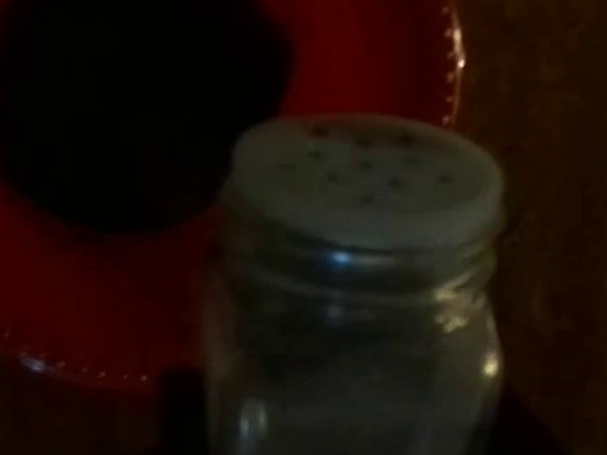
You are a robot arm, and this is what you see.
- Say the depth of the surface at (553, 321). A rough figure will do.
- ~34 centimetres
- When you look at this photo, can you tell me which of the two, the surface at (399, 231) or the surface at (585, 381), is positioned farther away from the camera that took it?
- the surface at (585, 381)
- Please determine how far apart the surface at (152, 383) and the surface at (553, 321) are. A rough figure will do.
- ~15 centimetres
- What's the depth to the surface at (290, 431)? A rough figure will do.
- ~14 centimetres
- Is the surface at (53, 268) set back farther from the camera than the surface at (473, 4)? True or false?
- false
